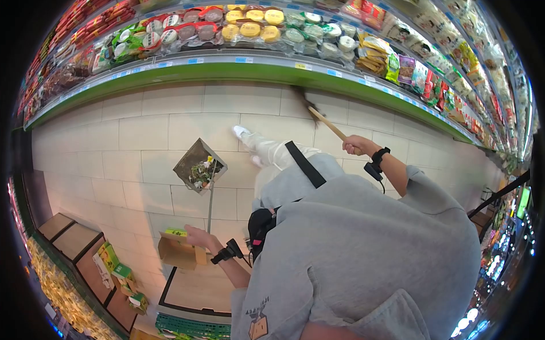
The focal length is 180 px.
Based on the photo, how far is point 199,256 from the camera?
4.569 ft

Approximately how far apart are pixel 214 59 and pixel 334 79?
2.705ft

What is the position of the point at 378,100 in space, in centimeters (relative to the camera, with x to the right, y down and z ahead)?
(90.9, -60.3, 123.7)

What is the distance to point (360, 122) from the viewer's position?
142.1 cm

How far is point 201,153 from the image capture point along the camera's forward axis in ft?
3.313

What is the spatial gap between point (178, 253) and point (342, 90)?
1976 mm

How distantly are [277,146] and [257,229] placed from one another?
0.346m

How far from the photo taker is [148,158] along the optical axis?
1287mm

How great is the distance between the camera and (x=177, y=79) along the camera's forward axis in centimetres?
97.4

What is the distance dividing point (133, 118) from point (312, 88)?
5.246 feet

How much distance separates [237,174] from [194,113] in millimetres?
616

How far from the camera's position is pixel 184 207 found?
1.425 meters

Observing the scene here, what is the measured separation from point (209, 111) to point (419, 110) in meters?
1.873

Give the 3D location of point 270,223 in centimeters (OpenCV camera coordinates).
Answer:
(-0.5, 13.6, 44.1)

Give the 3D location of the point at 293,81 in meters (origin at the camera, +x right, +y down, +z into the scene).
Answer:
(0.149, -0.651, 1.173)

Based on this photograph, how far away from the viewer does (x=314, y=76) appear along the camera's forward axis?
43.55 inches

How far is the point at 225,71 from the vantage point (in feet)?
3.356

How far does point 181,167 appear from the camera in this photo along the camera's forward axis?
988 millimetres
